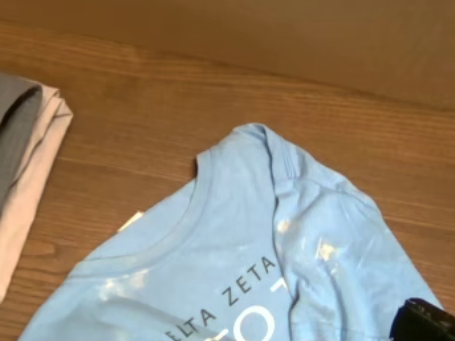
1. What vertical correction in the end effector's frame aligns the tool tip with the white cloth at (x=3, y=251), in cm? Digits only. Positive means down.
16.9
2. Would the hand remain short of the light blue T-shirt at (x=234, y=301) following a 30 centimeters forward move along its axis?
no
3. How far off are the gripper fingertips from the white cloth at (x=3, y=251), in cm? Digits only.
33.9
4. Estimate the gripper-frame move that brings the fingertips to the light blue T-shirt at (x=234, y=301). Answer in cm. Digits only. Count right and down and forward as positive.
3.8, 22.0, 23.1
